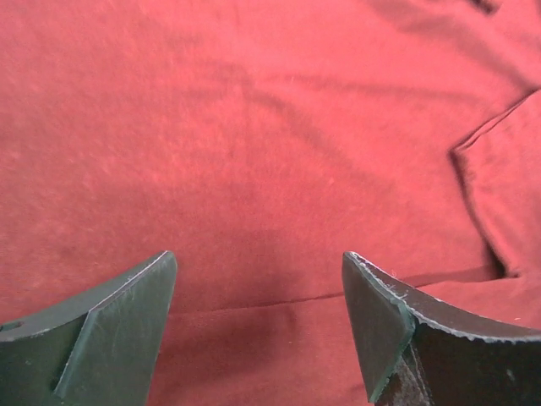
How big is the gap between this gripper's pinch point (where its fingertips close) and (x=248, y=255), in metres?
0.03

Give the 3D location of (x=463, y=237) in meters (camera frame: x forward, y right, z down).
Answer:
(0.236, 0.135, 0.023)

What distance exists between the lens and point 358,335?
122 mm

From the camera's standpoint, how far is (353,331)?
0.13 m

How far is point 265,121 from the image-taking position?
19.8 centimetres

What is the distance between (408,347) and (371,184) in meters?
0.15

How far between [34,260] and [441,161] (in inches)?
10.13

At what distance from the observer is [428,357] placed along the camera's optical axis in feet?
0.22

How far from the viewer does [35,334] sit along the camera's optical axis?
0.06 meters

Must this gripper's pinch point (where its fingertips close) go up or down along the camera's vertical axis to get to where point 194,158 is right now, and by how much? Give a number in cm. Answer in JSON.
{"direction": "up", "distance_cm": 5.0}

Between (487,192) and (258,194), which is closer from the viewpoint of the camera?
(258,194)

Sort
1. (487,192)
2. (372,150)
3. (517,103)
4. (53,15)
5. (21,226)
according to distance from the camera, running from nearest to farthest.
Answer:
(21,226)
(53,15)
(372,150)
(487,192)
(517,103)

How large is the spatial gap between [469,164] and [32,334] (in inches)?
10.94

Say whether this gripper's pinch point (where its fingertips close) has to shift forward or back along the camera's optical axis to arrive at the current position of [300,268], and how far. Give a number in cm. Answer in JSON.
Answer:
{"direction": "forward", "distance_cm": 3.9}

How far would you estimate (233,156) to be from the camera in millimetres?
186

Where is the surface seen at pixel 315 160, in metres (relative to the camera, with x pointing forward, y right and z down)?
(0.205, 0.025, -0.028)

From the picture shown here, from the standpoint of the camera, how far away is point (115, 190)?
0.16 meters

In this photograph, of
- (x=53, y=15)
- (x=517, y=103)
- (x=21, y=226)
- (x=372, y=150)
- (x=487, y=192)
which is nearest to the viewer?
(x=21, y=226)

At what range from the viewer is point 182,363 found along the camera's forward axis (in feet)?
0.52

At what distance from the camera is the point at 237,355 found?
16.6 cm

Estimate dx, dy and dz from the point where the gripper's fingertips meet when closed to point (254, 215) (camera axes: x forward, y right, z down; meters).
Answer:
(0.035, -0.004, -0.019)

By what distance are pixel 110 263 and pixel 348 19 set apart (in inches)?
8.83

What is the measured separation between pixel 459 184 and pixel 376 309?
18.6 cm

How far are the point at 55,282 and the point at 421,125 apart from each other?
0.810 ft

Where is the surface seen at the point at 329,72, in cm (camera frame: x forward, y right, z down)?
(22.2, 3.6, -9.0)

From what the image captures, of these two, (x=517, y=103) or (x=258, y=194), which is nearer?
(x=258, y=194)

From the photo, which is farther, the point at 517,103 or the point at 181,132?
the point at 517,103
